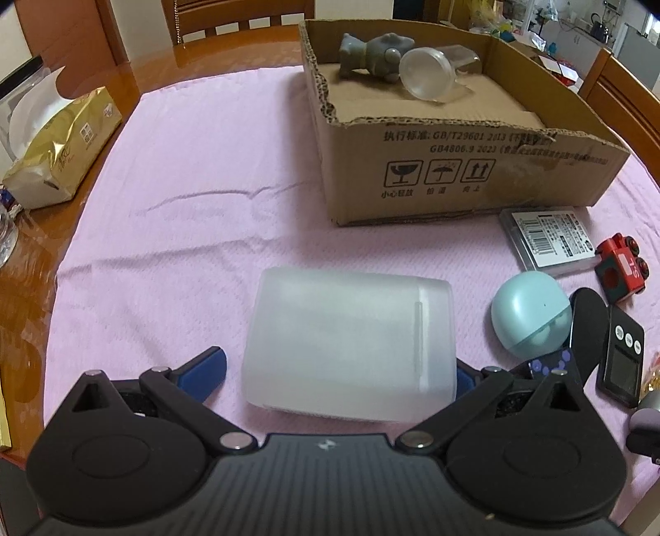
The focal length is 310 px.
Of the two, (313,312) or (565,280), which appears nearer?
(313,312)

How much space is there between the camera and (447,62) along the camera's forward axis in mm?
206

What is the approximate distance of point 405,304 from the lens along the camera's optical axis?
12.0cm

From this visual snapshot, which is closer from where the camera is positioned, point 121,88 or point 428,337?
point 428,337

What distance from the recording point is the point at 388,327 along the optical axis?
0.378ft

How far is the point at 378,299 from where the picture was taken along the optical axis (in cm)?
12.0

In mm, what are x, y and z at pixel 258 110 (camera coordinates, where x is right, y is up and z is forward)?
(-65, 158, 255)

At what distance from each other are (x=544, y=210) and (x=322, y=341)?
0.20 metres

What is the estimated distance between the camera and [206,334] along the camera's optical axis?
0.15m

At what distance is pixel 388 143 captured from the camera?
133 millimetres

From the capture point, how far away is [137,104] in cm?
28.9

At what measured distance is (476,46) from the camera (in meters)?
0.27

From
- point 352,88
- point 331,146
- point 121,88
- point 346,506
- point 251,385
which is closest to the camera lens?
point 346,506

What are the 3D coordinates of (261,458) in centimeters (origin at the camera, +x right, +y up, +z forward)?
(-1.3, -3.7, 5.4)

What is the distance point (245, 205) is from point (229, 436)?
162 millimetres

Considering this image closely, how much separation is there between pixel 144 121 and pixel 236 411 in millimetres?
313

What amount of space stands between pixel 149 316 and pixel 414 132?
173 millimetres

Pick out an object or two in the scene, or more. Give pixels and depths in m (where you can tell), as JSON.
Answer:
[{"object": "cardboard box", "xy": [453, 164], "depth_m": 0.149}, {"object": "clear cup", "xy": [425, 78]}, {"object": "frosted plastic box", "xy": [350, 342], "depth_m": 0.111}]
